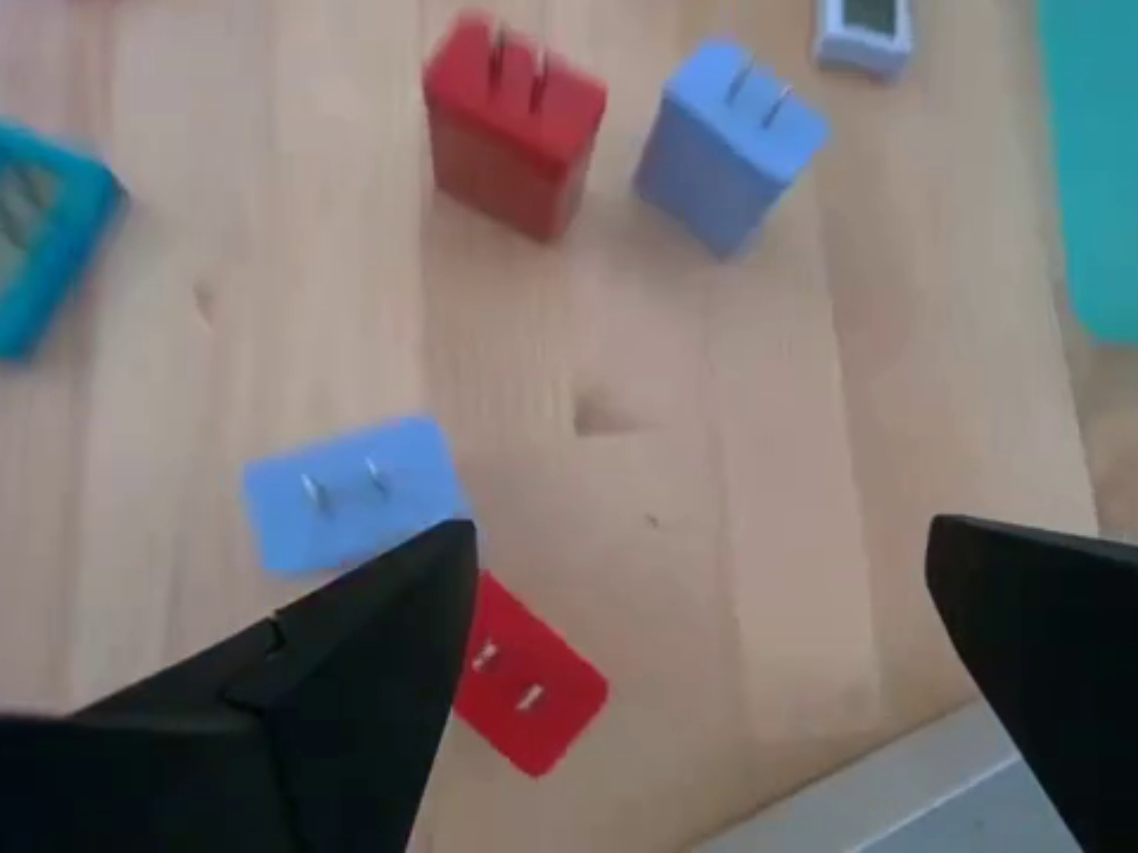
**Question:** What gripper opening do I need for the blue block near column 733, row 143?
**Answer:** About 4.3 cm

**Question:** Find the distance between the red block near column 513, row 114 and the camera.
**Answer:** About 20.6 cm

